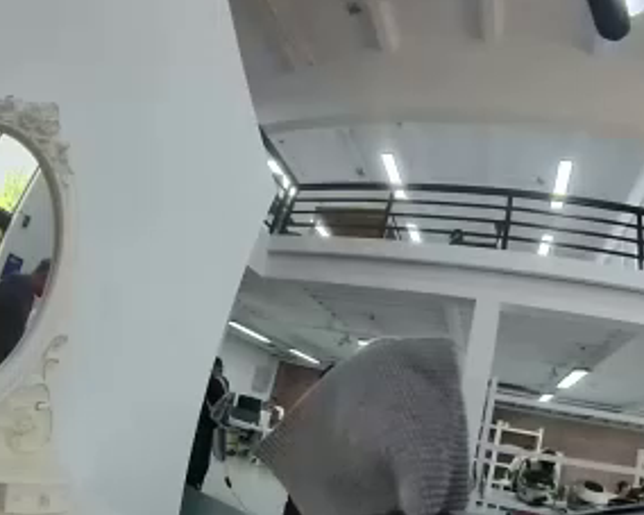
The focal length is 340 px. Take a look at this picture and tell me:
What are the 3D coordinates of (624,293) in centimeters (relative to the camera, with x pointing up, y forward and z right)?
(-15.9, 198.9, 229.9)

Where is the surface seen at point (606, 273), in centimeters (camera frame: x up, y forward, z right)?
(-1.1, 209.9, 217.7)

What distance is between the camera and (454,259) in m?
2.729

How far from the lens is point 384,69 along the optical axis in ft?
12.753

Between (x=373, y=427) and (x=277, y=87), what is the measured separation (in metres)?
4.943

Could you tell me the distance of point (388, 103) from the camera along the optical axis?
3.851 meters

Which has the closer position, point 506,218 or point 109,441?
point 109,441

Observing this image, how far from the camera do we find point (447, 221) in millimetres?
3200

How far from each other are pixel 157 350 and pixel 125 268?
27.6 cm

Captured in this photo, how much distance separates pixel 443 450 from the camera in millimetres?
93

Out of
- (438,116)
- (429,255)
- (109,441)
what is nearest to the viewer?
(109,441)

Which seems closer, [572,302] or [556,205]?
[572,302]

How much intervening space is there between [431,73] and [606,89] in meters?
1.906

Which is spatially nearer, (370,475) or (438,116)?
(370,475)

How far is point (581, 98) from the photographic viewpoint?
2942mm

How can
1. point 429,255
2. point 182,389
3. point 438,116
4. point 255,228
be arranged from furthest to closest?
point 438,116 → point 429,255 → point 255,228 → point 182,389

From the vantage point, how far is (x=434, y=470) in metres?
0.090

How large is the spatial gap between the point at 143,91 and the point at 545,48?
407.8 centimetres

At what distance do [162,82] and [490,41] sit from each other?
3.857 m

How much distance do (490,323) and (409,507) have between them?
2706mm

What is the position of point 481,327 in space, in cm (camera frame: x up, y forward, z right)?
(-52.3, 244.9, 124.5)

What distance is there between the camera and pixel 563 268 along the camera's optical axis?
2.275 metres

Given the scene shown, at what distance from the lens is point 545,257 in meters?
2.384
